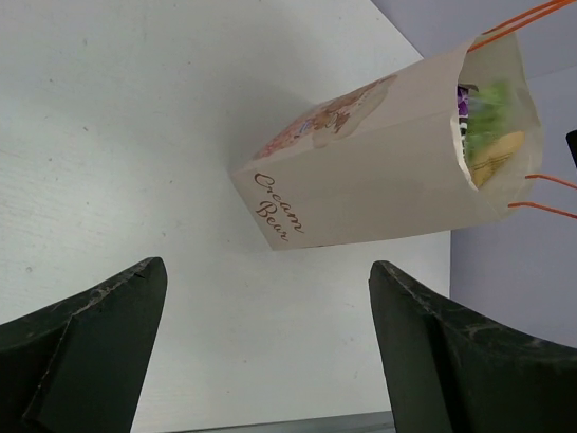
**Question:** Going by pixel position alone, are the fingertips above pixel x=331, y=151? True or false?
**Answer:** false

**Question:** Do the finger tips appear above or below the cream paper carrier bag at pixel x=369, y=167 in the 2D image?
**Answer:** below

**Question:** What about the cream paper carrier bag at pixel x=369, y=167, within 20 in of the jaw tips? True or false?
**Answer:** true

